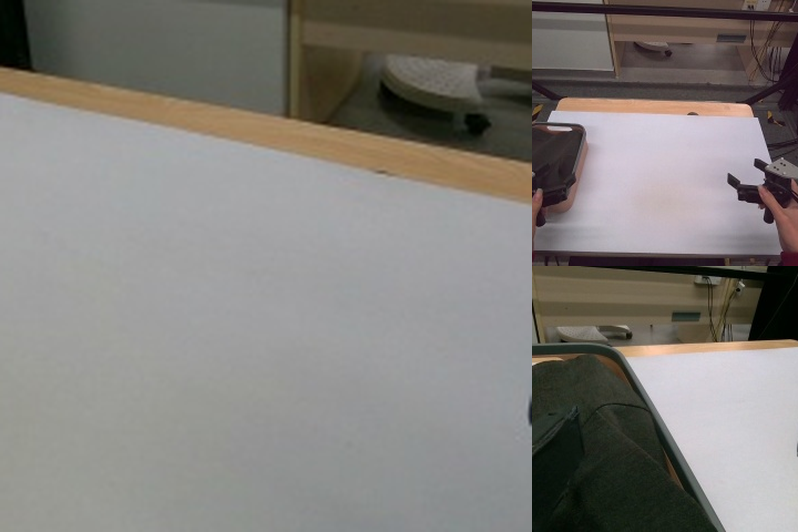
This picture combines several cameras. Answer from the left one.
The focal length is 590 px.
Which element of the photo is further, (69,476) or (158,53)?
(158,53)

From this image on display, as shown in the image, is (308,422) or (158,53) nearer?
(308,422)

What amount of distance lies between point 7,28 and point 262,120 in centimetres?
123.3

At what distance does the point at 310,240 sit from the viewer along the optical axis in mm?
391

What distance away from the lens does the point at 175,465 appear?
261 mm

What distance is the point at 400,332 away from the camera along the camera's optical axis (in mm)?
327

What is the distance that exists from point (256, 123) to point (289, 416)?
354 millimetres

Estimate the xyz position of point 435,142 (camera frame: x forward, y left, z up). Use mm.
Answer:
(1764, -480, 355)

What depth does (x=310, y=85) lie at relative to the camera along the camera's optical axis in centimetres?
168.1

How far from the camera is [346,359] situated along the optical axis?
1.018ft

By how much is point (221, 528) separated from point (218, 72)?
1.548 metres

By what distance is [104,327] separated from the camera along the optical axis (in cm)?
32.8

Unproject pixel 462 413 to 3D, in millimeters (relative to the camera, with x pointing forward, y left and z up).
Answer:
(285, -90, -69)

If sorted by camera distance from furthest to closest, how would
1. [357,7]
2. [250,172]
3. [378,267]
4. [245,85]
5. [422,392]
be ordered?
[245,85]
[357,7]
[250,172]
[378,267]
[422,392]

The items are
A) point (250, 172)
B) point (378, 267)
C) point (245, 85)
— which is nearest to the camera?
point (378, 267)

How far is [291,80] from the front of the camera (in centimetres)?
158.2

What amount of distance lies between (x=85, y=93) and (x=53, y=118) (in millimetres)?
101

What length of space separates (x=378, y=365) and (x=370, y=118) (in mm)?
1685

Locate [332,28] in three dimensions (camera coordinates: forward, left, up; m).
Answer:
(1.482, -0.159, 0.585)

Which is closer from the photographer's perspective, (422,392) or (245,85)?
(422,392)

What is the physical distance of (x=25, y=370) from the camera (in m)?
0.302

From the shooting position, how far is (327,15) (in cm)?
146.3

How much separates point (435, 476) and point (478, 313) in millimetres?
110
